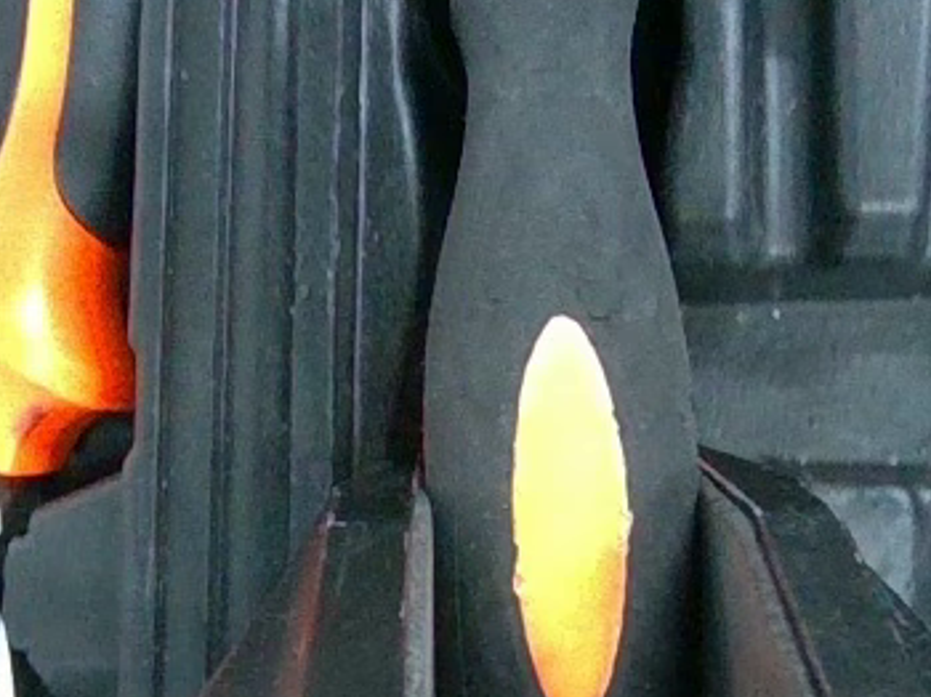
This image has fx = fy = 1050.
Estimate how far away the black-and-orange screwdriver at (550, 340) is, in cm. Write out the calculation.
Real size ≈ 2.0 cm
Edges: (429, 340), (682, 340)
Size in pixels = 682 - 429 = 253 px
Distance from the camera = focal length × real size / size in pixels = 1050 × 2.0 / 253 = 8.3 cm
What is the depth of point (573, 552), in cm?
7.7
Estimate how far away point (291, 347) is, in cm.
9.6
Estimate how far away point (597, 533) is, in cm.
7.7
